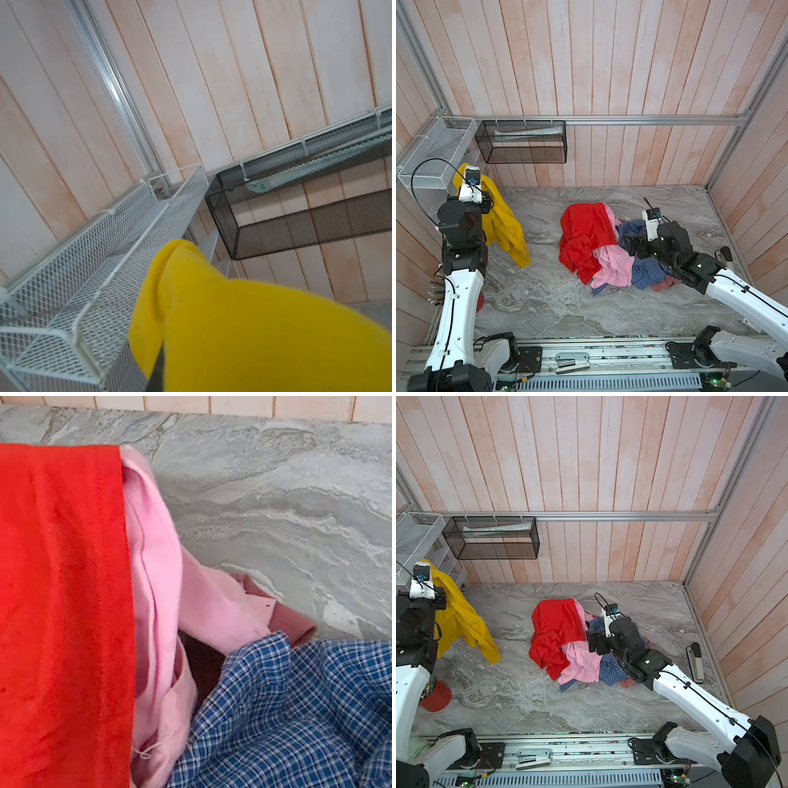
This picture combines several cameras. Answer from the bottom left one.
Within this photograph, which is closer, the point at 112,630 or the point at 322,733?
the point at 112,630

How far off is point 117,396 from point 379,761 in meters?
0.478

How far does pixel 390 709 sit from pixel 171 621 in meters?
0.143

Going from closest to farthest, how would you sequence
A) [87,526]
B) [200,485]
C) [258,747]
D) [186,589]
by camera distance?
[87,526] → [258,747] → [186,589] → [200,485]

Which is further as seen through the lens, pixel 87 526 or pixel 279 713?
pixel 279 713

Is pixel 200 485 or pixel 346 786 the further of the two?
pixel 200 485

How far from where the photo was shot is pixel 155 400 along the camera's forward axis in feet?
1.921

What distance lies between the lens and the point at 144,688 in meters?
0.259

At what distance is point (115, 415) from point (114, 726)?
1.378 feet

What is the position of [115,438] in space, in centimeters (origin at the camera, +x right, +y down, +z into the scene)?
(-9.0, -15.3, 54.7)

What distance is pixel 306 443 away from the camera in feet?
1.670

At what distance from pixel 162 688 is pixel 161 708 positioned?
0.011 metres

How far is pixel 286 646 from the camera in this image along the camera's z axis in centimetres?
28.5

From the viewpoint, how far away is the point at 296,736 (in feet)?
0.897

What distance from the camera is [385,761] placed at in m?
0.263

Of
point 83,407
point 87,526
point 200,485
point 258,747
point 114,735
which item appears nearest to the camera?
point 114,735

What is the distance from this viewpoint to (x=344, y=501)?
461 millimetres

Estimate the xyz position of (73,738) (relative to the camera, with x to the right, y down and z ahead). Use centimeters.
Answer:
(-5.5, 6.0, 21.4)

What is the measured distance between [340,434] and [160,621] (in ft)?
1.085

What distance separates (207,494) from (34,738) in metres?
0.324

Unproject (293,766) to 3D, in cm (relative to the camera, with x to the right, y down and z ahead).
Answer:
(4.8, 8.5, 26.3)

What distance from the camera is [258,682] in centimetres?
28.5

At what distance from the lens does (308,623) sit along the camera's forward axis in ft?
1.251
